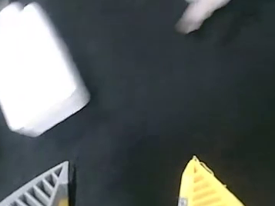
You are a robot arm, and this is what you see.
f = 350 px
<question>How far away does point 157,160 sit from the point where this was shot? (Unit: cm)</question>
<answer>14.9</answer>
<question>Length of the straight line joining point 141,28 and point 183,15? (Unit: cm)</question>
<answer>1.9</answer>
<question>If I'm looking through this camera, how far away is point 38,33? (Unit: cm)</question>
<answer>14.5</answer>
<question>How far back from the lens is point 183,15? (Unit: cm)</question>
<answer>15.9</answer>
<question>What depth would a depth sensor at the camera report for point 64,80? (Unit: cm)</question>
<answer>13.8</answer>
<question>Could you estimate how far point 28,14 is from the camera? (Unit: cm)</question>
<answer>14.9</answer>
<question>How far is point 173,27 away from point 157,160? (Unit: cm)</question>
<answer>5.9</answer>
